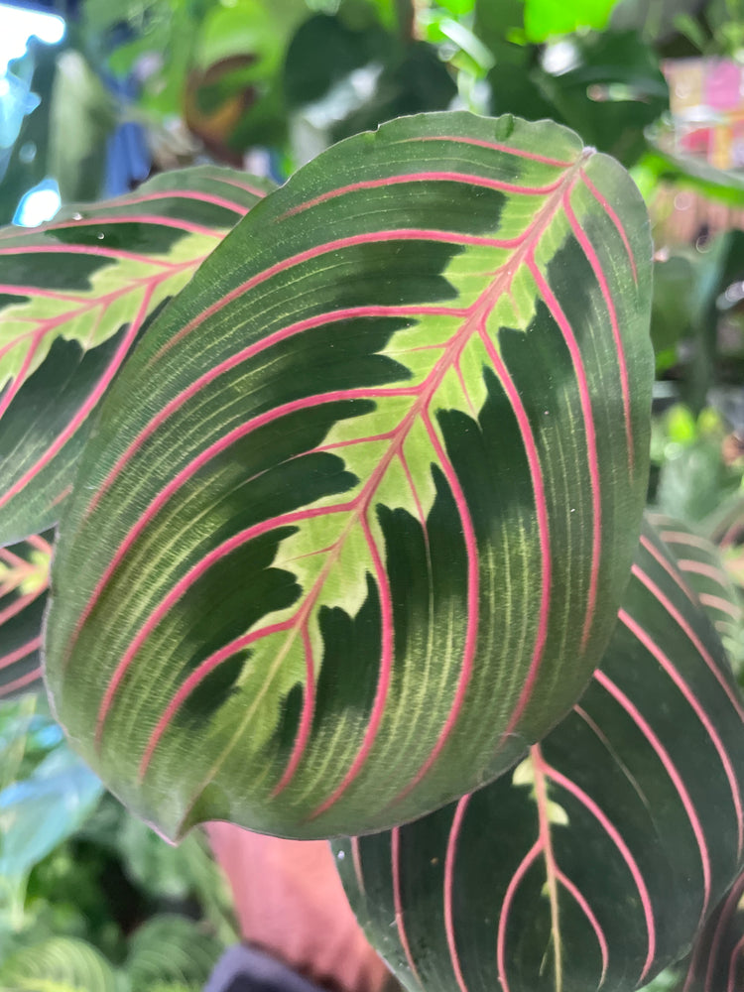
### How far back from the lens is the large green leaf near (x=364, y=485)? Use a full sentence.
Looking through the camera, the large green leaf near (x=364, y=485) is about 11.8 centimeters away.

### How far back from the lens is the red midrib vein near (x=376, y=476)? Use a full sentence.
Looking through the camera, the red midrib vein near (x=376, y=476) is about 11.9 centimeters away.

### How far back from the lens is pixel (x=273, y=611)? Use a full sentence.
Looking through the camera, pixel (x=273, y=611) is about 11.8 centimeters away.

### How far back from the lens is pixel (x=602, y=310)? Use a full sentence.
Looking through the camera, pixel (x=602, y=310) is about 11.6 centimeters away.

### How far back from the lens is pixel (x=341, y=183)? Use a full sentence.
Looking through the camera, pixel (x=341, y=183) is about 11.2 centimeters away.

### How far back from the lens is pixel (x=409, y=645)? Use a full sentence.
Looking through the camera, pixel (x=409, y=645) is about 11.9 centimeters away.

